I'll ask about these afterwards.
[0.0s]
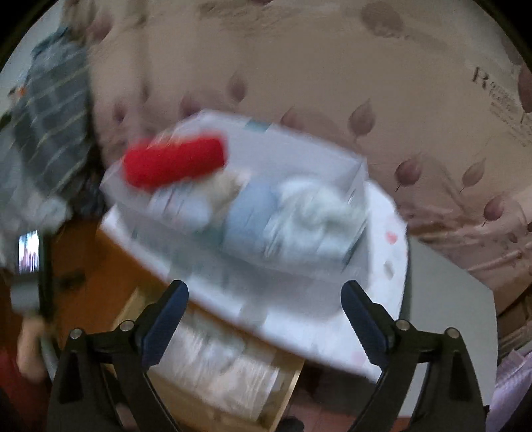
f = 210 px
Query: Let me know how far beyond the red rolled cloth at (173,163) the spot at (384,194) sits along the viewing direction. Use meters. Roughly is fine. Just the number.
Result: 0.24
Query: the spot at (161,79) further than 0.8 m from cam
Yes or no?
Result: No
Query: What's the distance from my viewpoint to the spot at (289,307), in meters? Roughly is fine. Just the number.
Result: 0.22
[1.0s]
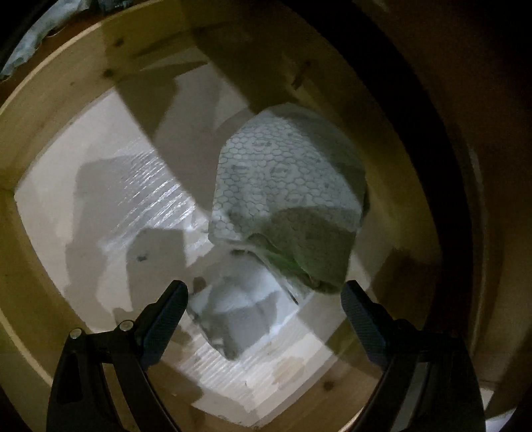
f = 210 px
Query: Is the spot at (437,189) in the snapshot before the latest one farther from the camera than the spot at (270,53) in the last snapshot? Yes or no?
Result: Yes
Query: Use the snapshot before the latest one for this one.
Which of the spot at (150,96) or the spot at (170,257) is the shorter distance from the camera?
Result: spot at (170,257)
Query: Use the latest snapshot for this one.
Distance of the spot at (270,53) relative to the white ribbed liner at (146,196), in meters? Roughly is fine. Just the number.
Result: 0.17
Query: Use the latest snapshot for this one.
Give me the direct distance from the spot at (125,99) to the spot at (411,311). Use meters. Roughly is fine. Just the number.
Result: 0.36
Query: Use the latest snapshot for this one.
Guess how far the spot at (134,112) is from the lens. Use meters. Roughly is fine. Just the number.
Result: 0.12
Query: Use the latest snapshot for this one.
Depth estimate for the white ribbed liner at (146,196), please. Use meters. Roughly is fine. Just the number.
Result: 0.13
